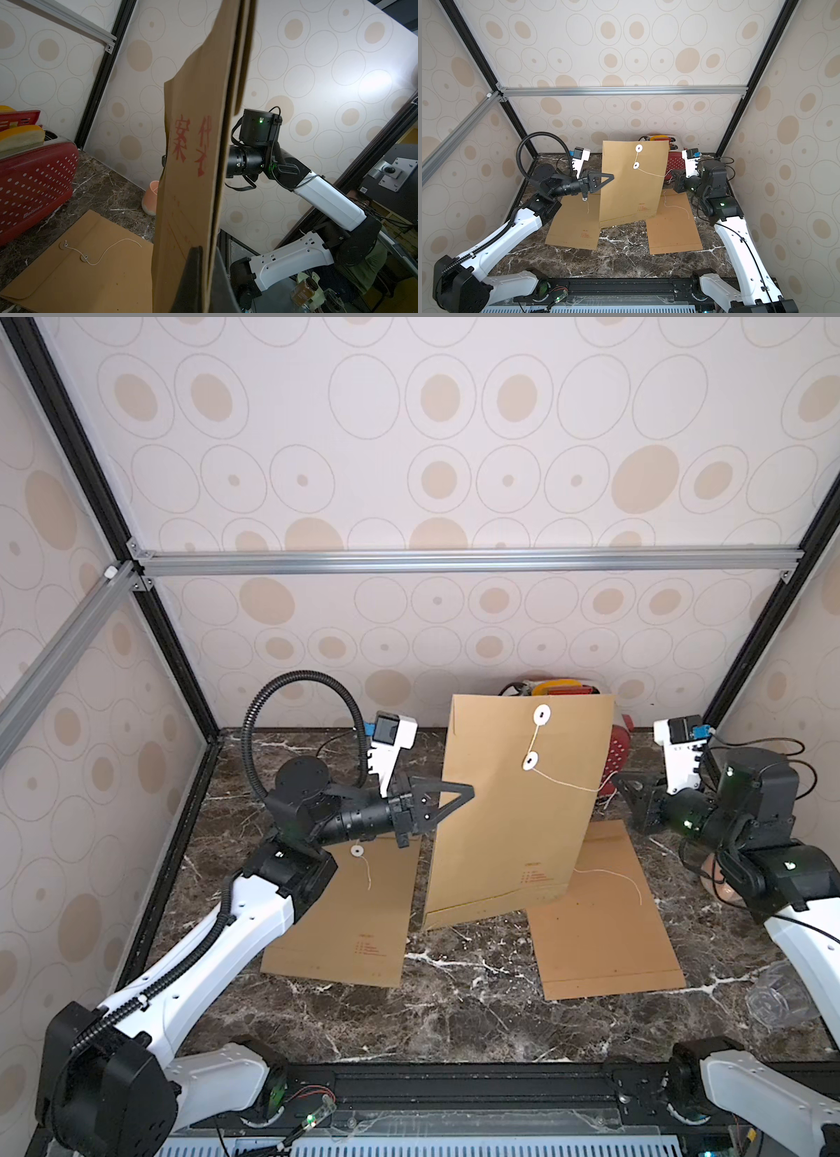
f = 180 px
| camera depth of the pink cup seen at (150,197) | 62 cm. |
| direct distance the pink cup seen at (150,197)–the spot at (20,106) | 45 cm. |
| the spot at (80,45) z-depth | 56 cm. |
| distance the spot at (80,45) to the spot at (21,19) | 17 cm. |
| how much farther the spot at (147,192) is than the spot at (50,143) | 25 cm. |
